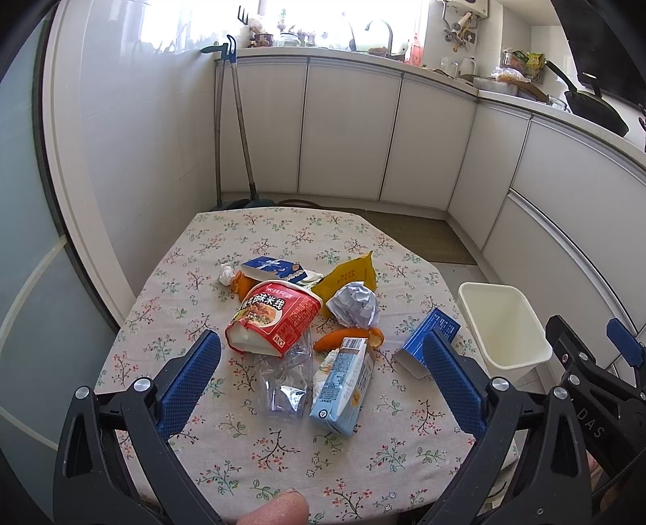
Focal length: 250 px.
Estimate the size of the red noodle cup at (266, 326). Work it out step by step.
True size ≈ 10.7 cm
Opposite edges: (250, 352), (294, 284)
Apparent size = √((294 − 250)² + (352 − 284)²) = 81 px
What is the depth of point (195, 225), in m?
0.578
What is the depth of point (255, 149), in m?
1.030
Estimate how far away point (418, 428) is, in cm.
26.2
